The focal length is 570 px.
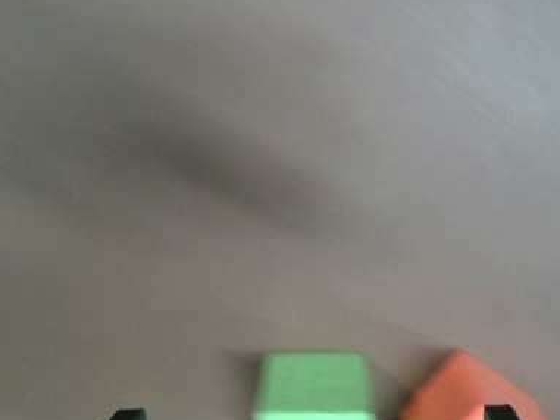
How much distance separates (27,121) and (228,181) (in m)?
0.113

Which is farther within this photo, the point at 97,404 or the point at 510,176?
the point at 97,404

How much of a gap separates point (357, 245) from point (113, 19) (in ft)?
0.586

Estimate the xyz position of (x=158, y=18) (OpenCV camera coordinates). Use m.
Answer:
(-0.062, -0.099, 0.303)

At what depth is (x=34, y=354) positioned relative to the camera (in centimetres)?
37.2

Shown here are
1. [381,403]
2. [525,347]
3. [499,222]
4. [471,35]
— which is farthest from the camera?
[381,403]

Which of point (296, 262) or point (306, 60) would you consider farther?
point (296, 262)

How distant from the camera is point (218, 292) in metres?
0.348

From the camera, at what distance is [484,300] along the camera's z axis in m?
0.333

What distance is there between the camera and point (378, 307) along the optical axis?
1.119 ft

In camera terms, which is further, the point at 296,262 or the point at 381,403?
the point at 381,403

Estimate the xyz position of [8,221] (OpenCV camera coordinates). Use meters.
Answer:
(-0.154, 0.006, 0.346)

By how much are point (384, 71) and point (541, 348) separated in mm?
198

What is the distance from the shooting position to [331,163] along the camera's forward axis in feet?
1.039

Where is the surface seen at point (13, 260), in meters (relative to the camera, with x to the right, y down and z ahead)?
(-0.154, 0.030, 0.354)

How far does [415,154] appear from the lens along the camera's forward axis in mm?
310

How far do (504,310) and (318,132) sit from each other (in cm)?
15.7

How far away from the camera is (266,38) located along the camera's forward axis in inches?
11.82

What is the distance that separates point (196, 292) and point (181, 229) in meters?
0.040

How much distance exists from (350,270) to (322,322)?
0.038 m

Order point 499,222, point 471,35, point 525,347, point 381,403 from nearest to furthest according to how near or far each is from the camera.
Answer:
point 471,35, point 499,222, point 525,347, point 381,403

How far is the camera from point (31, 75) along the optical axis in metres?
0.319

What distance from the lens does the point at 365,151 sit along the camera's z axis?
0.313 meters
